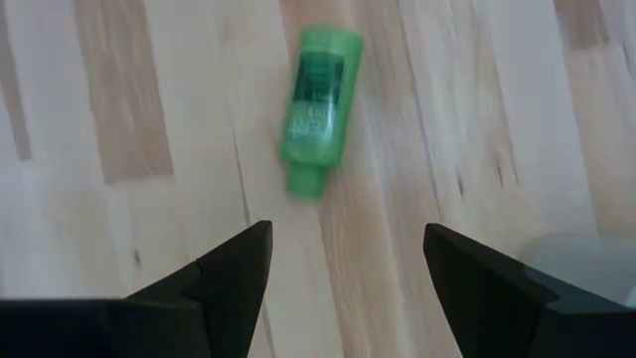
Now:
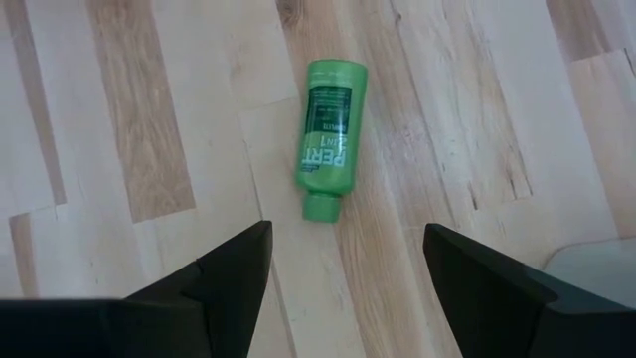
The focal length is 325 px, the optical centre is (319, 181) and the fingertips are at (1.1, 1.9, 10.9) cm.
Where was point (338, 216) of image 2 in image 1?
[322, 191]
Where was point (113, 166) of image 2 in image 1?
[85, 121]
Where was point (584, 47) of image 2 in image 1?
[584, 36]
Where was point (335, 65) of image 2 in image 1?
[330, 31]
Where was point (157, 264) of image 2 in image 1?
[129, 234]
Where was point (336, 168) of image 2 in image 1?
[323, 141]
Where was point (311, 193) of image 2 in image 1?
[296, 165]
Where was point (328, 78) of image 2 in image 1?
[322, 44]
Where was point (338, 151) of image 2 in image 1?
[326, 123]
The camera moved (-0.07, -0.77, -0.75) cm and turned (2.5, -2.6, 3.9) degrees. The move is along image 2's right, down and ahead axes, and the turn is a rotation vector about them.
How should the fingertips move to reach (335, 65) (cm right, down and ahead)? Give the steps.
Match in image 1: (330, 31)
Lens distortion: small
With the camera's turn undone = (330, 31) rotated by (-2.5, 2.6, -3.9) degrees = (335, 47)
Parallax in y = 47 − 65 = -18 px
Pixels from centre = 47 − 181 = -134 px
Depth = (focal length × move down − pixels from centre × move ahead) / parallax = (325 × (-0.77) − (-134) × (-0.75)) / (-18) = (-250.25 − 100.5) / (-18) = -350.75 / (-18) = 19.5 cm
Right of the camera = (x − centre x) × depth / focal length = (335 − 319) × 19.5 / 325 = 1.0 cm
Down from the camera = (y − centre y) × depth / focal length = (65 − 181) × 19.5 / 325 = -7.0 cm
From the fingertips = (right, down, depth) − fingertips = (1.0, -7.0, 19.5) − (1.1, 1.9, 10.9) = (-0.1, -8.9, 8.6) cm
Between the fingers? no
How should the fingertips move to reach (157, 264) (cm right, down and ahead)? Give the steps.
Match in image 1: (129, 234)
Lens distortion: small
With the camera's turn undone = (129, 234) rotated by (-2.5, 2.6, -3.9) degrees = (151, 259)
Parallax in x = 151 − 157 = -6 px, too small to triangulate
Estimated depth ≈ 22.2 cm
Right of the camera = (x − centre x) × depth / focal length = (157 − 319) × 22.2 / 325 = -11.1 cm
Down from the camera = (y − centre y) × depth / focal length = (264 − 181) × 22.2 / 325 = 5.7 cm
From the fingertips = (right, down, depth) − fingertips = (-11.1, 5.7, 22.2) − (1.1, 1.9, 10.9) = (-12.2, 3.8, 11.3) cm
Between the fingers? no
